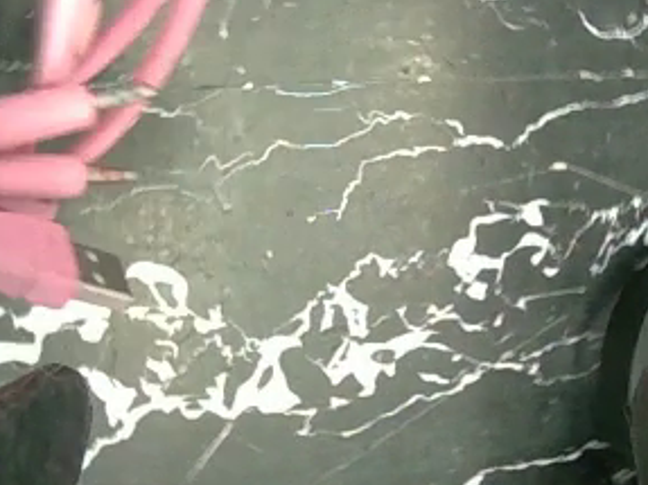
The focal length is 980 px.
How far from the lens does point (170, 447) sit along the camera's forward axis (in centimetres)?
32.7

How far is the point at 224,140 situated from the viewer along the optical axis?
308 millimetres

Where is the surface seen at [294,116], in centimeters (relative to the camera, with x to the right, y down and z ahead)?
(-0.8, -4.0, 31.3)

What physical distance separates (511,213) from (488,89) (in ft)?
0.15

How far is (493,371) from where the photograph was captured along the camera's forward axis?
362 millimetres

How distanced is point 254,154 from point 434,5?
0.08 m

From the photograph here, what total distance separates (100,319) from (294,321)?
0.207 feet

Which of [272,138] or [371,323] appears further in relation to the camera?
[371,323]

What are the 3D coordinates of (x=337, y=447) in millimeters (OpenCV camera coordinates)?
(6, 73, 348)

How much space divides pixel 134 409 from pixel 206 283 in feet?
0.15

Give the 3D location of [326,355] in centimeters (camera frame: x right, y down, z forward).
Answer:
(0.2, 3.9, 33.8)

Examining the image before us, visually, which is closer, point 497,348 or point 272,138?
point 272,138

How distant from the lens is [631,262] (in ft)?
1.22

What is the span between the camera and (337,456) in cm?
34.9

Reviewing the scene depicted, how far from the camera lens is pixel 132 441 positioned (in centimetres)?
32.2

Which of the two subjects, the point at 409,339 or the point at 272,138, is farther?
the point at 409,339

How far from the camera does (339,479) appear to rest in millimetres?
352

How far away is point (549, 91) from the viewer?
341 millimetres

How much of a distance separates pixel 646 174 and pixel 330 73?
0.435ft

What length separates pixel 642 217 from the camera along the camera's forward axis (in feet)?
1.21

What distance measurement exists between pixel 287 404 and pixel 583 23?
0.17m
